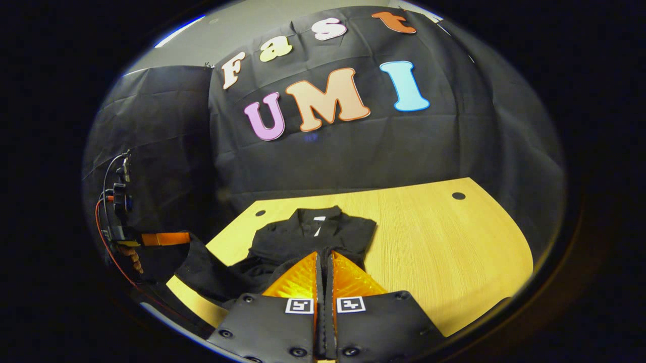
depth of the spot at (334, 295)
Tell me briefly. 79 millimeters or so.
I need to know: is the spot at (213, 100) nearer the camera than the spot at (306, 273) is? No
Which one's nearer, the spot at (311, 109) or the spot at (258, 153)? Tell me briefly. Looks like the spot at (311, 109).
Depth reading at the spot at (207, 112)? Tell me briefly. It's about 902 millimeters away.
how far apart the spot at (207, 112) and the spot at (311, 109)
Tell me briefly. 876 millimeters or so.
